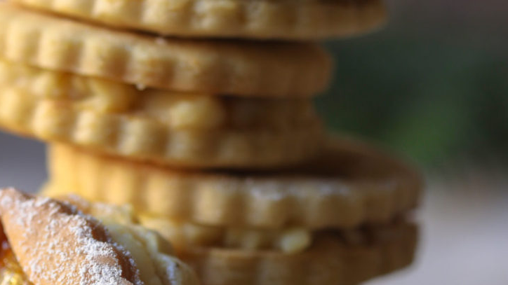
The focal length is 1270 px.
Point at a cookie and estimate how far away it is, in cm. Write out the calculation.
Pixel: (248, 196)
Opposite edges: (49, 183), (418, 193)
Apparent span = sqrt((418 - 49)**2 + (193 - 183)**2) = 369 px
True span ~ 6.0 cm
Depth = focal length * true span / apparent span = 1270 * 6.0 / 369 = 20.7 cm
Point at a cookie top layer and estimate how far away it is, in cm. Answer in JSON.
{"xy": [137, 117], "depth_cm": 20.1}
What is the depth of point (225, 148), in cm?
20.2
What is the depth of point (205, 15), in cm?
19.4
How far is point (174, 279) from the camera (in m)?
0.176
